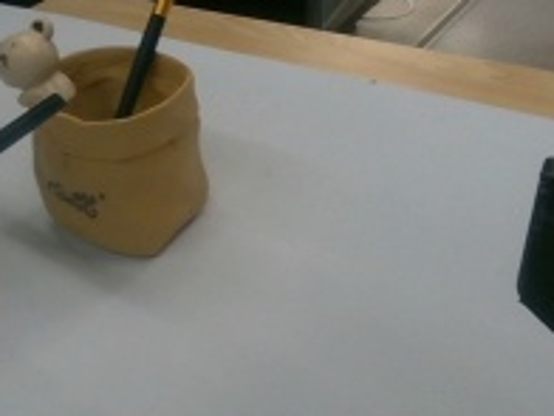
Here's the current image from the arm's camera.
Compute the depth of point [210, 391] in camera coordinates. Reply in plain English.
Around 233 millimetres.

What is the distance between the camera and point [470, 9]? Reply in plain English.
Somewhere near 2214 millimetres.

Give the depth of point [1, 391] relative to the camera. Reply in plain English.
Maybe 233 millimetres.

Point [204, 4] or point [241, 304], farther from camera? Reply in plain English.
Point [204, 4] is further.

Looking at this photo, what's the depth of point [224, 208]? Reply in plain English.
About 317 millimetres from the camera.

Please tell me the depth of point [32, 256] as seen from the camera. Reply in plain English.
293 millimetres.

